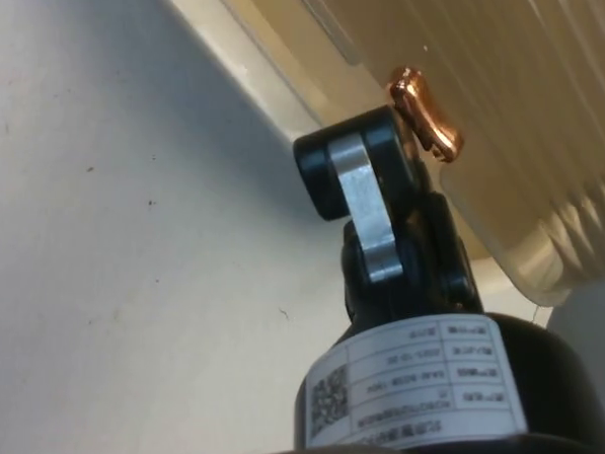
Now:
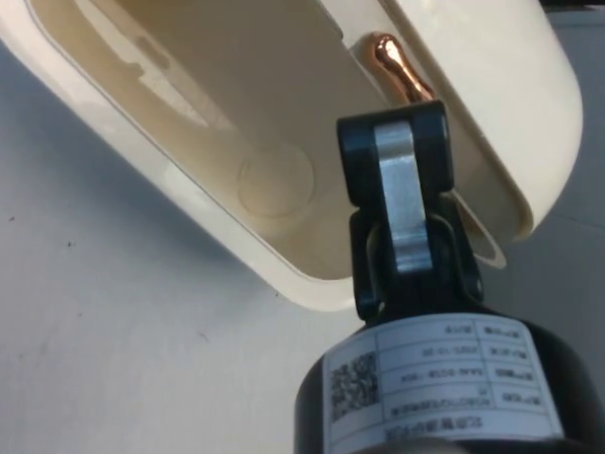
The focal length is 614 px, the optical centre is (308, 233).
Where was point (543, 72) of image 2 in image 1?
out of view
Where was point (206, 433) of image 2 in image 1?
[278, 418]
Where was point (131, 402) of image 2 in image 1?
[203, 380]
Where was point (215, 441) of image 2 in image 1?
[287, 428]
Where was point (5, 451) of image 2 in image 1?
[68, 424]
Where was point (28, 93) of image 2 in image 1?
[118, 27]
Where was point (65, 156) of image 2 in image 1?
[153, 103]
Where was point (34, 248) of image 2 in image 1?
[113, 205]
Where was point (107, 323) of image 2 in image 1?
[185, 293]
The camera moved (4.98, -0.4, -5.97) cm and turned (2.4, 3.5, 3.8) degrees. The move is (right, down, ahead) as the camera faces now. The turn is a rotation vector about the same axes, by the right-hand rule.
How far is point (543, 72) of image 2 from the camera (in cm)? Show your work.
Same point in image 1: out of view, so can't triangulate
Depth ~ 33.2 cm
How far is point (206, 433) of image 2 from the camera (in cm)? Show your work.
Same point in image 1: (278, 418)
Lens distortion: small
Without the rotation = (278, 418) rotated by (-2.4, -3.5, -3.8) degrees = (253, 450)
Disparity in x = 253 - 206 = 47 px
Pixels from centre = 253 - 308 = -55 px
Depth = (focal length * move right - pixels from centre * move ahead) / disparity = (614 * 4.98 - (-55) * (-5.97)) / 47 = (3057.72 - 328.35) / 47 = 2729.37 / 47 = 58.1 cm
